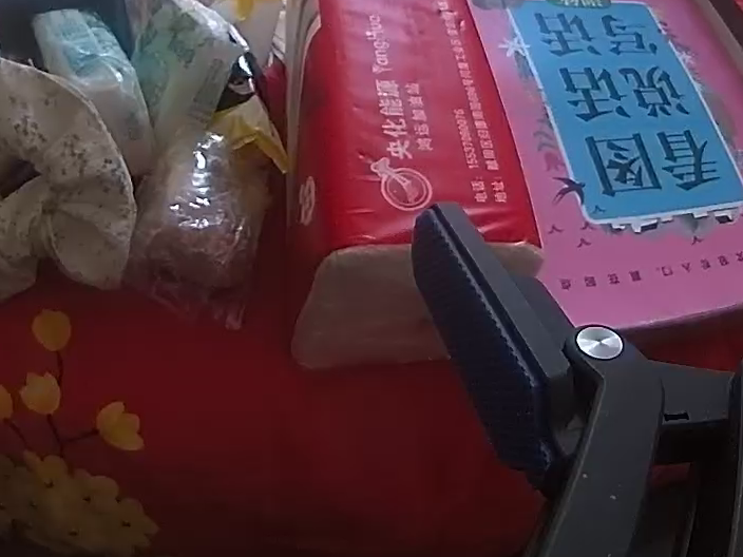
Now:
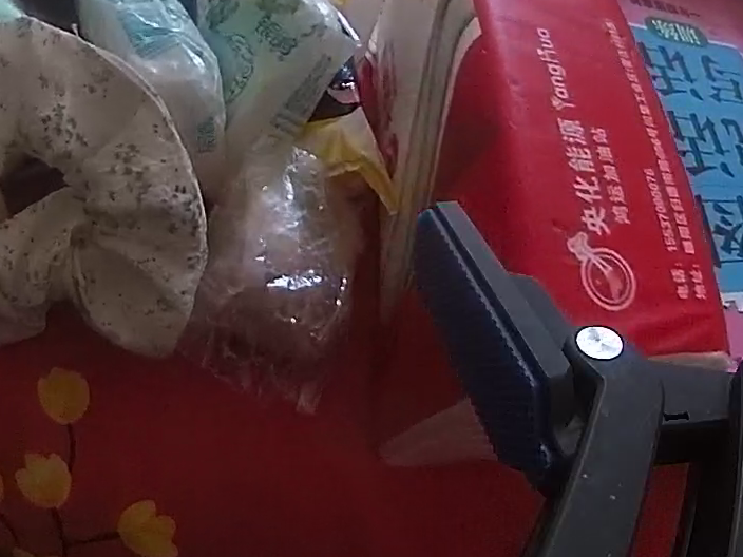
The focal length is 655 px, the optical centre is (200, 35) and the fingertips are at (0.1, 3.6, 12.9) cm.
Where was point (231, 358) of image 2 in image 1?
[163, 284]
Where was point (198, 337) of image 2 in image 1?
[137, 269]
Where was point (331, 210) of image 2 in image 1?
[236, 173]
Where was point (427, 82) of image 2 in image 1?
[296, 69]
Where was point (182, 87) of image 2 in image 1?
[106, 93]
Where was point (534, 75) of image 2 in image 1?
[361, 51]
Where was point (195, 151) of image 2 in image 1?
[123, 137]
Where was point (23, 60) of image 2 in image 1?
out of view
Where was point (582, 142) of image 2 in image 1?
[395, 95]
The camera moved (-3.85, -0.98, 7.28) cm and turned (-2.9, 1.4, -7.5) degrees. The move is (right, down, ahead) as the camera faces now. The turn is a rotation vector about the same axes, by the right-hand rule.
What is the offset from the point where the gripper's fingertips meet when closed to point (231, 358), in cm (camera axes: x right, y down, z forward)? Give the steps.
Match in image 1: (163, 284)
Lens distortion: too large to triangulate
Depth ≈ 16.1 cm
Right of the camera ≈ 0.8 cm
Down from the camera ≈ 8.7 cm
From the fingertips = (right, down, depth) - fingertips = (0.8, 8.7, 16.1) - (0.1, 3.6, 12.9) = (0.7, 5.1, 3.2) cm
Between the fingers? no
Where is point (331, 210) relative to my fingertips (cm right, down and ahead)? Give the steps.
Match in image 1: (236, 173)
Lens distortion: small
Corrected for the turn = (236, 173) rotated by (2.9, -1.4, 7.5) degrees = (204, 141)
Parallax in x = 204 - 331 = -127 px
Pixels from centre = 204 - 200 = 4 px
Depth = (focal length · move right - pixels from centre · move ahead) / parallax = (655 · (-3.85) - 4 · 7.28) / (-127) = (-2521.75 - 29.12) / (-127) = -2550.87 / (-127) = 20.1 cm
Right of the camera ≈ 4.2 cm
Down from the camera ≈ 5.6 cm
From the fingertips = (right, down, depth) - fingertips = (4.2, 5.6, 20.1) - (0.1, 3.6, 12.9) = (4.1, 2.0, 7.2) cm
Between the fingers? no
